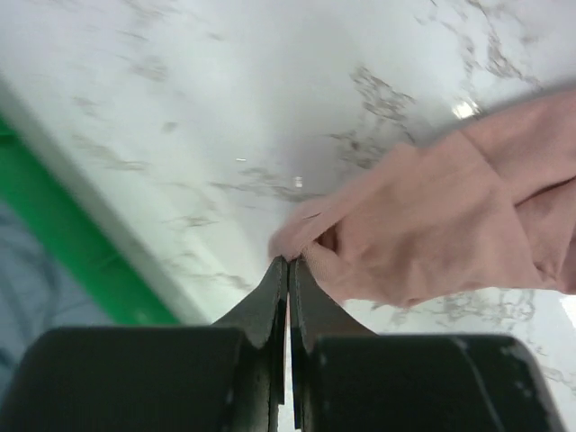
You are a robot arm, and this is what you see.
Relative to the camera, the spot at pixel (x=63, y=28) sits at a depth of 264 millimeters.
The distance separating the spot at pixel (x=553, y=333) and the spot at pixel (x=63, y=28) is roughly 465 millimeters.
The camera sees the spot at pixel (x=192, y=248) at a depth of 310 millimeters.
For the spot at pixel (x=184, y=304) versus the spot at pixel (x=235, y=130), closer to the camera is the spot at pixel (x=235, y=130).
In camera coordinates, the spot at pixel (x=64, y=249) has a depth of 254 millimeters.
The vector from the spot at pixel (x=184, y=304) to the spot at pixel (x=235, y=130) has a length of 169 millimeters.
The spot at pixel (x=553, y=333) has a depth from the camera of 298 millimeters.
